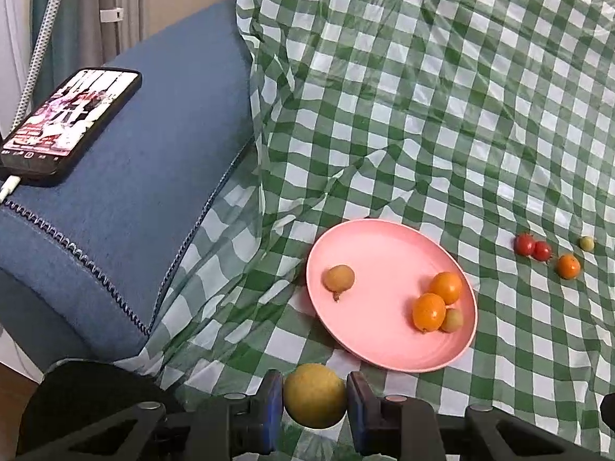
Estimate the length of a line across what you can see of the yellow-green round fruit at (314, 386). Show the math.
Real size ~ 2.3 cm
Endpoints: (314, 363), (314, 429)
Apparent size = 429 - 363 = 66 px
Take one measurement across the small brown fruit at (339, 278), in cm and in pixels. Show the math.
Real size ~ 3.4 cm
Endpoints: (326, 289), (352, 269)
Apparent size = sqrt((352 - 326)**2 + (289 - 269)**2) = 33 px
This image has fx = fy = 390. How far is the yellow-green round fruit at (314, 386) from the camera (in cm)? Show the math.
Distance = focal length * real size / apparent size = 390 * 2.3 / 66 = 13.6 cm
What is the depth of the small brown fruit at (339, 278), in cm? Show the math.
Distance = focal length * real size / apparent size = 390 * 3.4 / 33 = 40.2 cm
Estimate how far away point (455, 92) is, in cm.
59.0
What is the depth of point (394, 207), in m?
0.53
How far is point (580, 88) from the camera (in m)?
0.56
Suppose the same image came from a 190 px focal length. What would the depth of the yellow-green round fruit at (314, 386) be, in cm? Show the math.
Distance = focal length * real size / apparent size = 190 * 2.3 / 66 = 6.6 cm
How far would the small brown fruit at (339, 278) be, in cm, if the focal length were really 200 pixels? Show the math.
Distance = focal length * real size / apparent size = 200 * 3.4 / 33 = 20.6 cm
